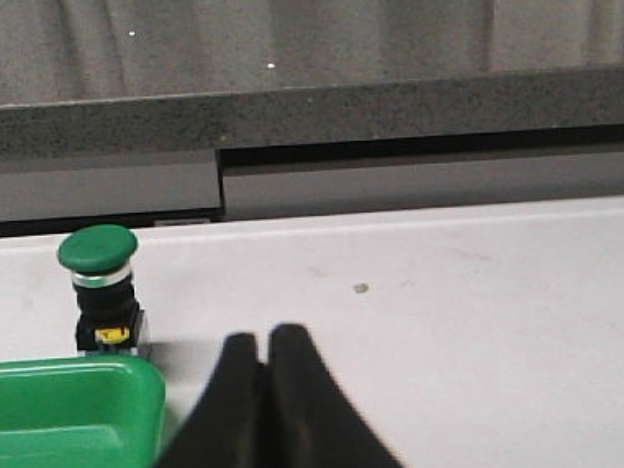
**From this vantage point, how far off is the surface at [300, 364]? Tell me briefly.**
Somewhere near 10.1 cm.

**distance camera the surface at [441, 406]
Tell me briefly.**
The camera is 39.9 cm from the surface at [441, 406].

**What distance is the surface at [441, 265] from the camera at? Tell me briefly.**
Somewhere near 50.6 cm.

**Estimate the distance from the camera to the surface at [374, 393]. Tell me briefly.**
The camera is 40.8 cm from the surface at [374, 393].

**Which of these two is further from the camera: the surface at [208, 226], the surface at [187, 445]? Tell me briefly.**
The surface at [208, 226] is further away.

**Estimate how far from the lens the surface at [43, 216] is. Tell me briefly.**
About 56.0 cm.

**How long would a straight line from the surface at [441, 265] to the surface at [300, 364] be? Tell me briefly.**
I get 41.3 cm.

